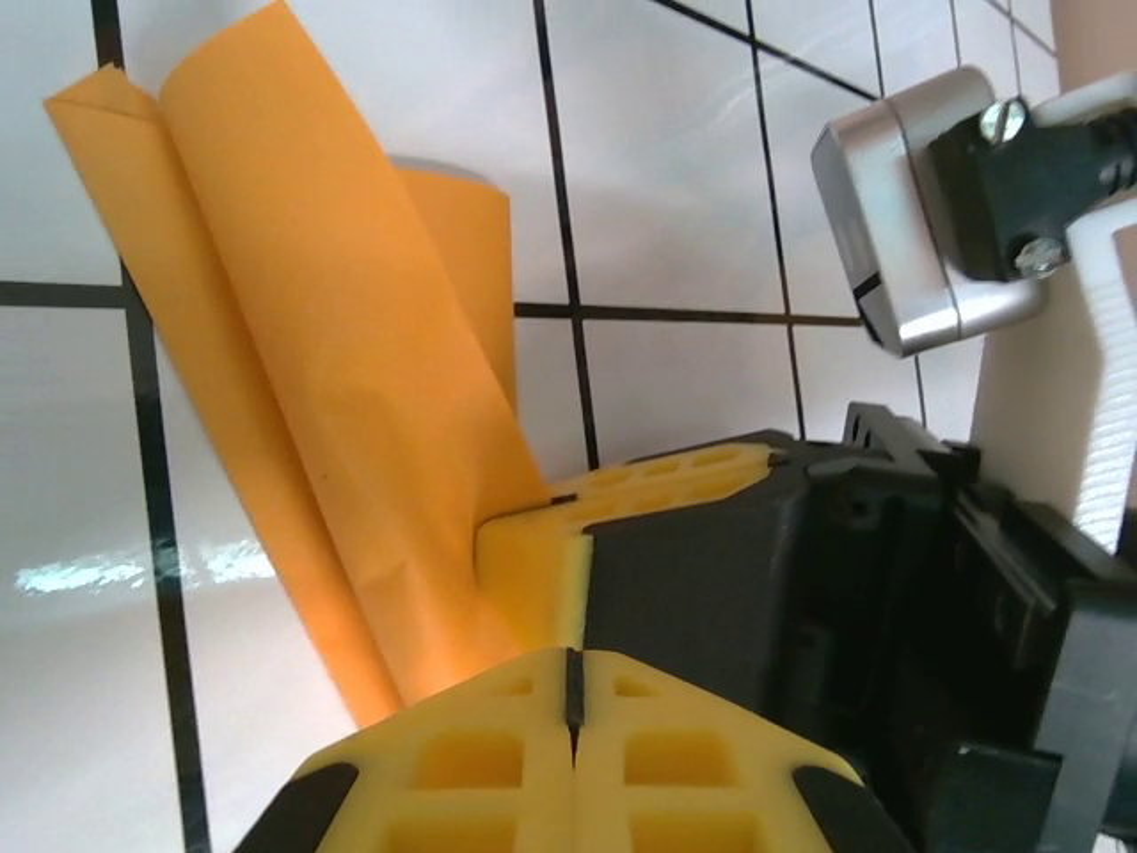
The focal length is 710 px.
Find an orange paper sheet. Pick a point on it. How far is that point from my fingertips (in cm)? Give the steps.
Where the fingertips would meet: pixel (575, 686), depth ≈ 9.4 cm
Orange paper sheet: pixel (329, 329), depth ≈ 12.8 cm
Ahead = object depth − fingertip depth = 12.8 − 9.4 = 3.4 cm
Right of the fingertips ≈ -4.4 cm
Down from the fingertips ≈ -5.3 cm
Total distance = √(ahead² + right² + down²) = √(3.4² + (-4.4)² + (-5.3)²) = 7.7 cm
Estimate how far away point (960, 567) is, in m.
0.105
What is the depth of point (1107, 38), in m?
0.507
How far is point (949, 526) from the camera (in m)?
0.111
